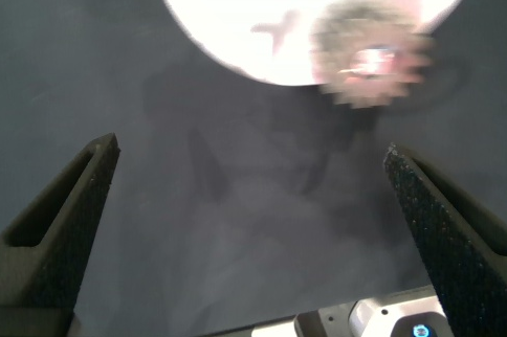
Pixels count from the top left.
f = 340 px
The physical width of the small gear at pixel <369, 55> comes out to 4.6 cm.
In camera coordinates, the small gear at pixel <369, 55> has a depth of 14.2 cm.
